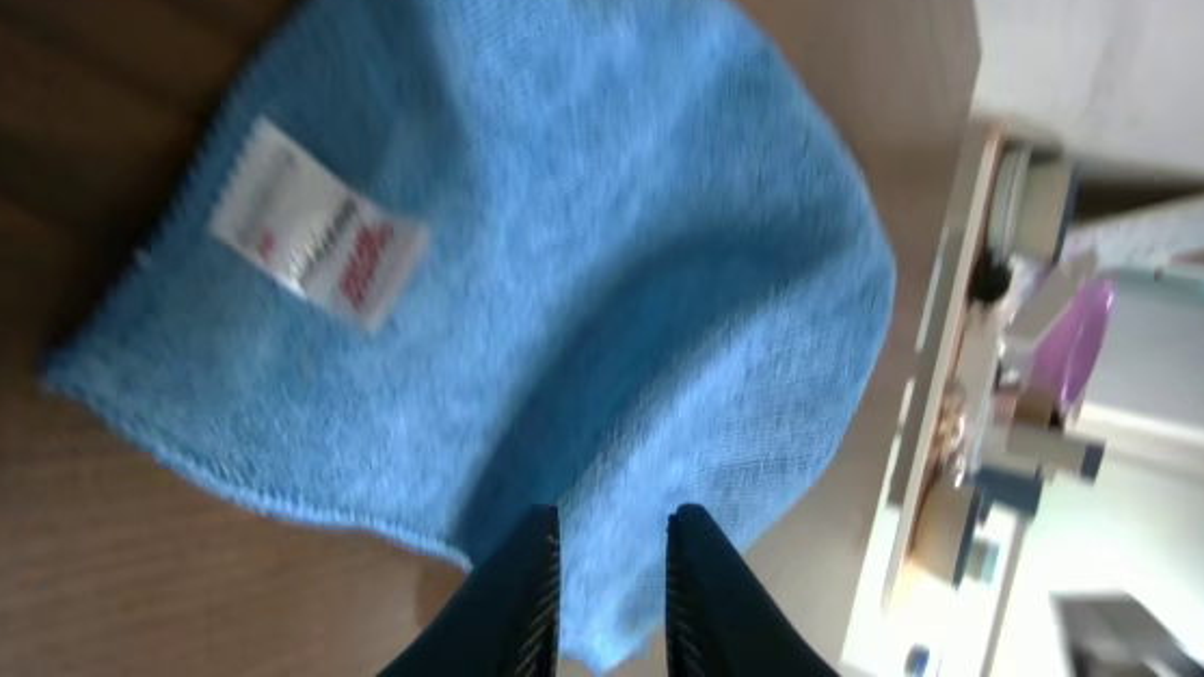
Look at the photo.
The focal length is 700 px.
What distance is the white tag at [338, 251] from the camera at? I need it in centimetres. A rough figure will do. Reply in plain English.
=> Looking through the camera, the white tag at [338, 251] is about 13 centimetres away.
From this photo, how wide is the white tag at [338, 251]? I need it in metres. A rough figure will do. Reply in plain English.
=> The white tag at [338, 251] is roughly 0.02 metres across.
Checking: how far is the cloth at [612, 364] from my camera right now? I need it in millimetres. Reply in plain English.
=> From the lens, the cloth at [612, 364] is about 186 millimetres away.
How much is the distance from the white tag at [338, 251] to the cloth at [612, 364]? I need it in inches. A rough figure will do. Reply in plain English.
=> The real-world distance between the white tag at [338, 251] and the cloth at [612, 364] is approximately 3 inches.
